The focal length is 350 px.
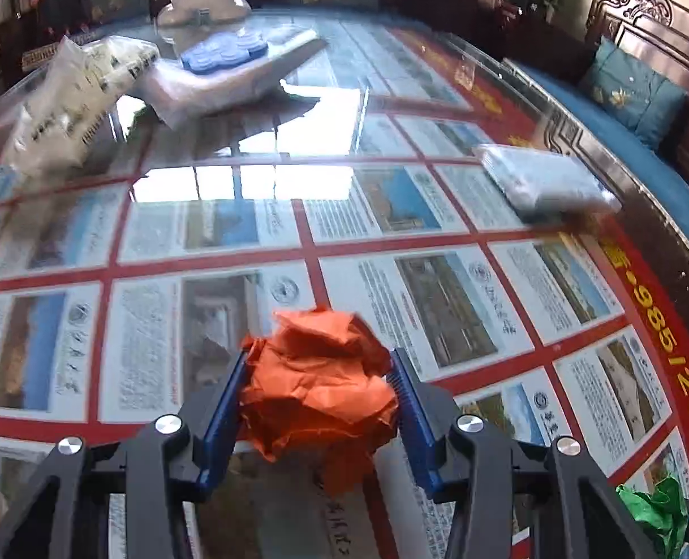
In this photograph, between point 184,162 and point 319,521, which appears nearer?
point 319,521

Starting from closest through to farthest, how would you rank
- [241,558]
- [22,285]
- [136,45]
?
[241,558] → [22,285] → [136,45]

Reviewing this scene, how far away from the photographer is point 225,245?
0.545ft

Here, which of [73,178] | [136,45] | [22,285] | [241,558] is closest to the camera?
[241,558]

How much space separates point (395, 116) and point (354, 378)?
0.270 metres

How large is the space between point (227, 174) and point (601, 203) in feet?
0.989

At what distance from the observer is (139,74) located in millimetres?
202

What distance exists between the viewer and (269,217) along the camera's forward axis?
183 millimetres

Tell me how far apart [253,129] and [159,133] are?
0.248 feet

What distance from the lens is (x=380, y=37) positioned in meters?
0.538

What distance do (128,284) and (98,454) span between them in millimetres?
100

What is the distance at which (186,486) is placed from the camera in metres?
0.059

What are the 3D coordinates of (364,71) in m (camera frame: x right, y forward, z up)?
(0.029, 0.371, 0.254)

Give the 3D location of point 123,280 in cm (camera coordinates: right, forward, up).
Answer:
(-10.5, 14.3, -0.1)

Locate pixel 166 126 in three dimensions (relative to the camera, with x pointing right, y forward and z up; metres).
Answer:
(-0.141, 0.233, 0.123)

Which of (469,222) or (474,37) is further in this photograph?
(474,37)

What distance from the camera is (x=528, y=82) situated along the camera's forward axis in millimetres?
938

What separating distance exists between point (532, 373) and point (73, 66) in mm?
364

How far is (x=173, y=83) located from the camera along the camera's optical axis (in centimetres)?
21.7

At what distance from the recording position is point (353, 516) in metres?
0.100

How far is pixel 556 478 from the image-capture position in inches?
2.24

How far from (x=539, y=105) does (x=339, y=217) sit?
47.8cm
